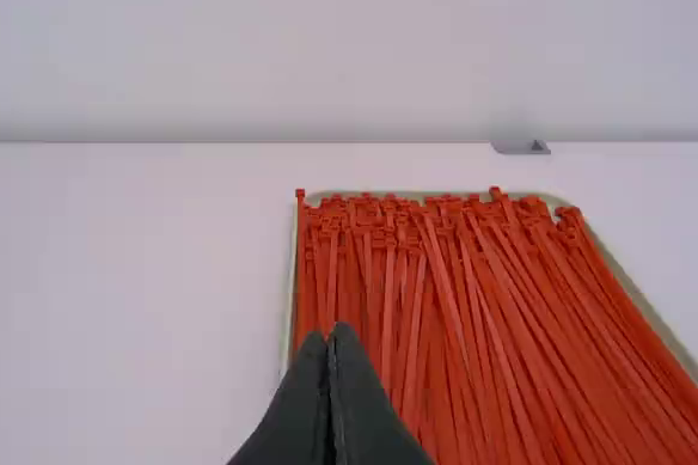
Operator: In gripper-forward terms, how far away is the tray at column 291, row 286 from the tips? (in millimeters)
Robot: 210
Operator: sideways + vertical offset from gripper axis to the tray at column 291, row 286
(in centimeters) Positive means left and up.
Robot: (+2.7, -15.1)
